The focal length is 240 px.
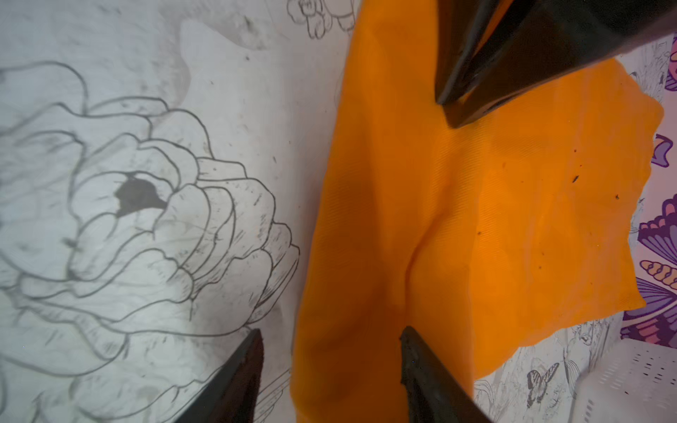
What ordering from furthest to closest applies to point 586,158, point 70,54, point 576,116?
point 586,158
point 576,116
point 70,54

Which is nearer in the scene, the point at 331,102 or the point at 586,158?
the point at 331,102

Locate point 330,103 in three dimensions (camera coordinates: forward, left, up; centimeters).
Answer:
(11.9, 0.1, 4.9)

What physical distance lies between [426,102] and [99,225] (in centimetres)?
15.7

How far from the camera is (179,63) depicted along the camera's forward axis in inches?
3.51

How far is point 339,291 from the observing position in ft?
0.387

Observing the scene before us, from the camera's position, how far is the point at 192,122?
9.4 centimetres

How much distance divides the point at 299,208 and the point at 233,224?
0.031 metres

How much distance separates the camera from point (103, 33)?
0.079 meters

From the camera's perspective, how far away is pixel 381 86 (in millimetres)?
120

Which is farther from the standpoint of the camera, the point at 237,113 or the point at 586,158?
the point at 586,158

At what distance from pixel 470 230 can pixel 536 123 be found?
0.099m

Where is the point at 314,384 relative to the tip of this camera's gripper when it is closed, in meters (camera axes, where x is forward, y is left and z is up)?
(0.017, 0.010, -0.027)

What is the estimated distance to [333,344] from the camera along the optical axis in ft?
0.383

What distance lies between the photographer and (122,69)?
3.24 inches

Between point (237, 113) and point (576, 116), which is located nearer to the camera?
point (237, 113)

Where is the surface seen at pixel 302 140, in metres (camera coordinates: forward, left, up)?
(0.115, 0.015, 0.031)

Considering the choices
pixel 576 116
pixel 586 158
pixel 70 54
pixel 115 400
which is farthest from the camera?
pixel 586 158

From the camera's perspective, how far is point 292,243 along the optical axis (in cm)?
12.1

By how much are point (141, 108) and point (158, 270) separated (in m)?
0.058

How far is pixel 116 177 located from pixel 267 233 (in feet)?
0.193

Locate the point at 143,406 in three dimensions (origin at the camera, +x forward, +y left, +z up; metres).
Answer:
(0.102, 0.081, -0.080)

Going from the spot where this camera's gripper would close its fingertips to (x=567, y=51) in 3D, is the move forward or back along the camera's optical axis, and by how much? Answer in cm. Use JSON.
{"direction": "back", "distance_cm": 2.8}

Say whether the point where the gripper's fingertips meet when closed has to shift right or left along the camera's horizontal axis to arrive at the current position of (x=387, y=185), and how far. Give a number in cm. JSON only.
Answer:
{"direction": "right", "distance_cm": 2.8}

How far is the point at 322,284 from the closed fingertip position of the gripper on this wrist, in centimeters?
2.6

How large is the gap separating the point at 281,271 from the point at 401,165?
82 millimetres

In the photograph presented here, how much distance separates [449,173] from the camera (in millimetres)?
137
